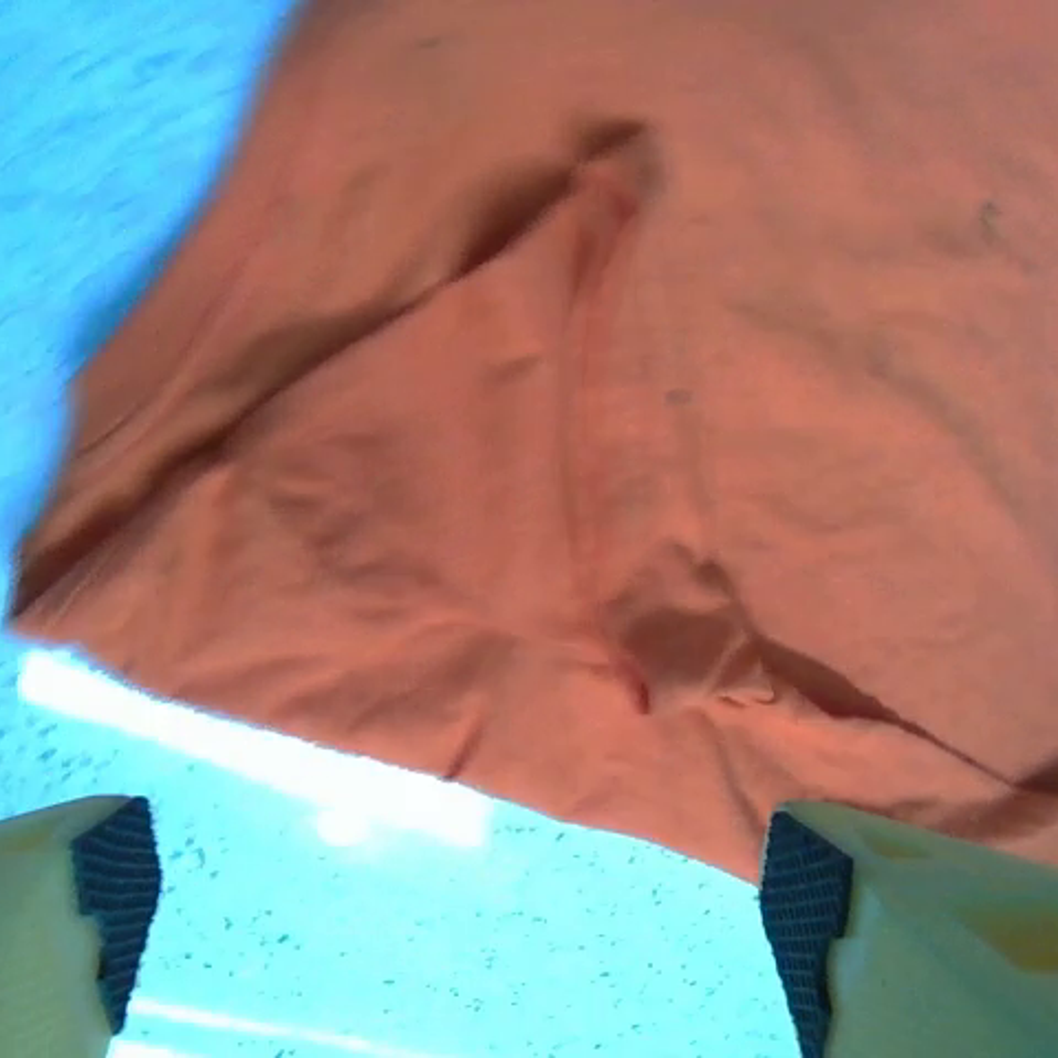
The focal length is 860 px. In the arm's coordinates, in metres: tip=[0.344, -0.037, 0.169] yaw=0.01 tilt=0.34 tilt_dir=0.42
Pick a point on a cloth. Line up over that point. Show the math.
Cloth: pixel (613, 428)
Going straight down, the gripper lands at: (286, 490)
Error right in the picture: about 0.098 m
Error up in the picture: about 0.006 m
Picture right, in the arm's axes = (cos(yaw), sin(yaw)) = (cos(0.01), sin(0.01)) = (1.000, 0.010)
Picture up, in the arm's axes = (-sin(yaw), cos(yaw)) = (-0.010, 1.000)
Move = error right * picture right + error up * picture up = 0.098 * (1.000, 0.010) + 0.006 * (-0.010, 1.000) = (0.098, 0.007) m
New position = tip + move = (0.344, -0.037) + (0.098, 0.007) = (0.442, -0.030) m
Length of the move = sqrt(0.098^2 + 0.007^2) = 0.098 m
Lined up already (within 0.02 m)? 0.098 >= 0.02, so no
